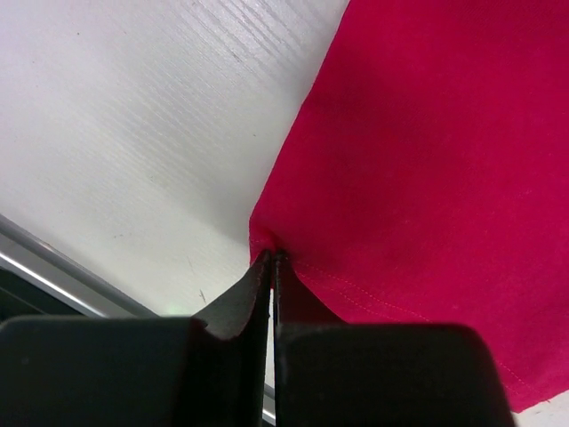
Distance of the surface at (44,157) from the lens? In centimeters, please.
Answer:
It's roughly 14.1cm from the lens.
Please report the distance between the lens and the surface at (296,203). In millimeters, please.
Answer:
Roughly 128mm.
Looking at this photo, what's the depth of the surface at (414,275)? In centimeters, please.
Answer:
About 13.8cm.
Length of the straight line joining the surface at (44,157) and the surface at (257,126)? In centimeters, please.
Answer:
Close to 9.4cm.
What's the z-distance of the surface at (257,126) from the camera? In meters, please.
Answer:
I'd say 0.115m.
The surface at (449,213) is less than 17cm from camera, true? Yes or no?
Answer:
Yes
